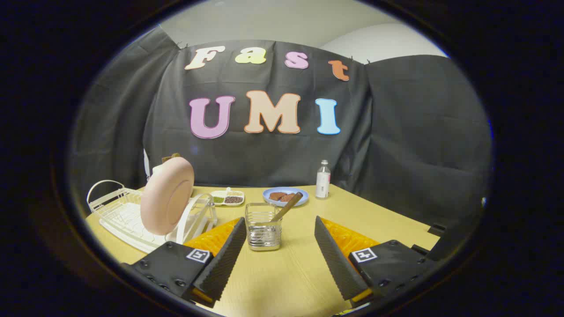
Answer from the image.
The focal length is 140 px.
What's the spatial distance between the point at column 194, row 241 and the point at column 210, row 138? [mm] No need to be exact. Answer: roughly 854 millimeters
Is the distance from the camera to the point at column 274, row 101 smaller than the distance from the camera to the point at column 358, row 173? Answer: Yep.
What depth would a depth sensor at the camera report for the point at column 232, row 73? [mm] No need to be exact. Answer: Maybe 761 millimeters.
For this image, is the point at column 386, row 156 less than 2000 millimeters away from the camera? Answer: Yep.
Which of these two is further from the camera: the point at column 210, row 138, the point at column 361, row 125? Answer: It's the point at column 361, row 125.
47 millimeters: is the point at column 194, row 241 farther than that from the camera? Answer: Yep.
